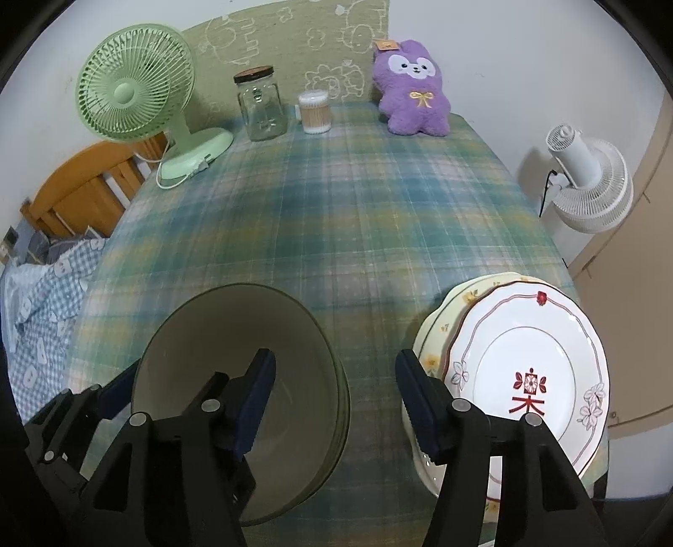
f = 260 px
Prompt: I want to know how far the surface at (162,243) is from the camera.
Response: 0.299 metres

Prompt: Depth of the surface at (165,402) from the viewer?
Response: 0.115 metres

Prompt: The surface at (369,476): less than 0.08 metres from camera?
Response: No

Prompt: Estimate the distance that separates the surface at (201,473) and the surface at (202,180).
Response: 0.435 metres

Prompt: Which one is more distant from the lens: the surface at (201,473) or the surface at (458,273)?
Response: The surface at (458,273)

